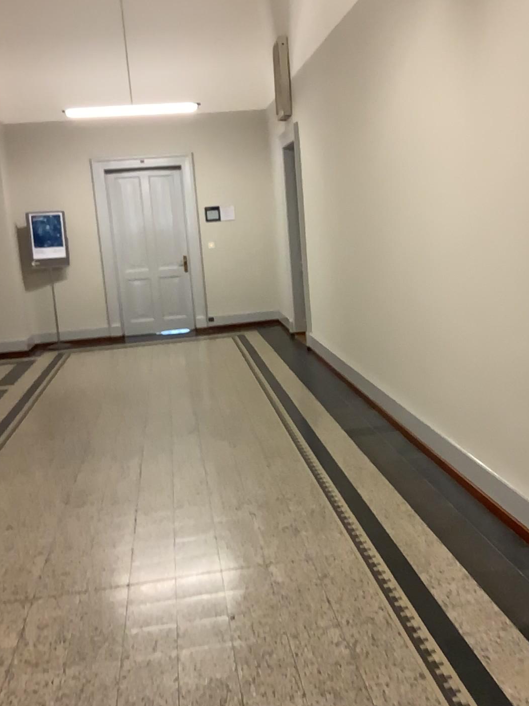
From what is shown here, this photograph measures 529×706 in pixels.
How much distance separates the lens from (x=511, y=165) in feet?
11.2

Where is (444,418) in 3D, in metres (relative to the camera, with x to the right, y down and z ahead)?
(1.05, 0.38, 4.69)

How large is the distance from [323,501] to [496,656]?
167cm

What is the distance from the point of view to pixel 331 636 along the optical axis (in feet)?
9.68

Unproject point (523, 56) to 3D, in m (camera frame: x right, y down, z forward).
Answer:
(1.05, -1.20, 3.19)

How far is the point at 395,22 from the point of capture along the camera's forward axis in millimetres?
4809

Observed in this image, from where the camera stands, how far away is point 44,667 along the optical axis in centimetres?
292

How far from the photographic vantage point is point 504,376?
374 centimetres

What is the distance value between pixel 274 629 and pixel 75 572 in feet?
3.61

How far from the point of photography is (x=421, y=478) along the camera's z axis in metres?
4.60

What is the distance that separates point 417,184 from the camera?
4736mm

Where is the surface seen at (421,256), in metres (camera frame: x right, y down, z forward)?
(0.95, -0.58, 4.80)

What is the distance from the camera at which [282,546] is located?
3787mm

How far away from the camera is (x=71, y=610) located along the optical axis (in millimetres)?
3331
